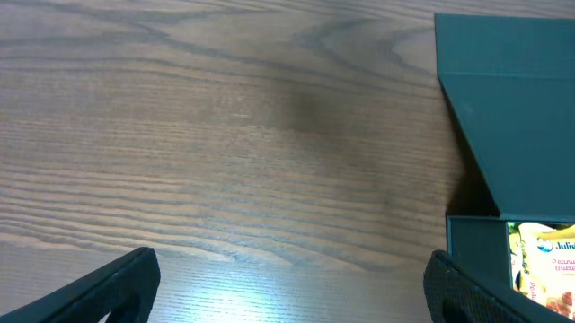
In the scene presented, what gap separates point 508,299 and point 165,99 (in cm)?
33.9

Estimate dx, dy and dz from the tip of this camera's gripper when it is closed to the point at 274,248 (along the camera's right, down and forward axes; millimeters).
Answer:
(-15, 55, 206)

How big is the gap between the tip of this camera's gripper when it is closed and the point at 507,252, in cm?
21.8

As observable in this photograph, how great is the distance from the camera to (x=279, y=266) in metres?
0.30

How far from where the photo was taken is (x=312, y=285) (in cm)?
29.5

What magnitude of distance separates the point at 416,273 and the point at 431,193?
8.5 cm

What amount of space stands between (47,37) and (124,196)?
0.21 meters

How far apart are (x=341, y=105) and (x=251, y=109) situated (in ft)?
0.33

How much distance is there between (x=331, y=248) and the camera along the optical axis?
0.990ft

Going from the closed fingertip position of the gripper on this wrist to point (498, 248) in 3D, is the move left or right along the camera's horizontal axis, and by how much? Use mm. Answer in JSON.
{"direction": "right", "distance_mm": 170}

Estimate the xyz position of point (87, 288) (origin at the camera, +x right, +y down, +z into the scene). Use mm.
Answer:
(-46, 29, 65)

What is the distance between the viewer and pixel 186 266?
29.7cm

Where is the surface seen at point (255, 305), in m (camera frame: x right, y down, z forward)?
(-0.035, 0.144, 0.291)

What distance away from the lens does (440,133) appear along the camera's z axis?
1.063 ft

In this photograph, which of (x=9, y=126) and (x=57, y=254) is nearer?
(x=57, y=254)

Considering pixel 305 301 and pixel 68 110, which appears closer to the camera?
pixel 305 301

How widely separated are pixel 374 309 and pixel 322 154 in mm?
167

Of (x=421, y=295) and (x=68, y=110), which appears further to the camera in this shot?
(x=68, y=110)

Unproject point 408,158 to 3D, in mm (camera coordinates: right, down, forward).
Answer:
(130, -4, 319)

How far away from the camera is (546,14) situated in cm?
35.0

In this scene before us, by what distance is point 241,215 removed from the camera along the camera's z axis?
1.004ft

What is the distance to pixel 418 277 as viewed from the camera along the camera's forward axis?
0.977 ft

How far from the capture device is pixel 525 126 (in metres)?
0.29

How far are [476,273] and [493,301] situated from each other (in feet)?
0.04

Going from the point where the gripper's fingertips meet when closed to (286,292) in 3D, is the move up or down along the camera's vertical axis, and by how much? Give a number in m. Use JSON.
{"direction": "down", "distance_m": 0.099}
